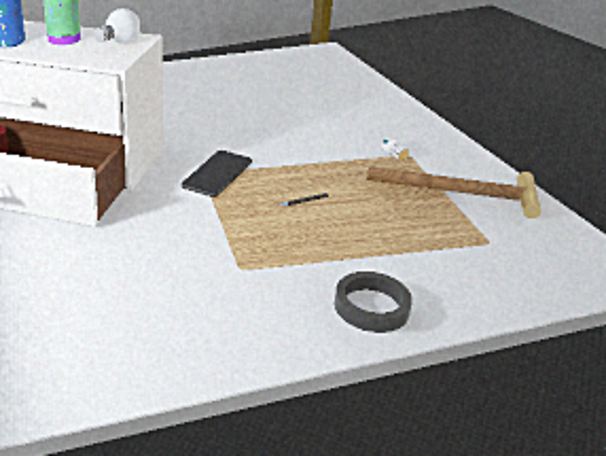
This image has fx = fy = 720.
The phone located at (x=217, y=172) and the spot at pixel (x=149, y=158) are 13 cm apart.
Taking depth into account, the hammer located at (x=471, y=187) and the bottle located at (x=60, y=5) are 76 cm apart.
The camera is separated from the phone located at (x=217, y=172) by 129 cm.
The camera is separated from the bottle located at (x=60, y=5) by 114 cm.
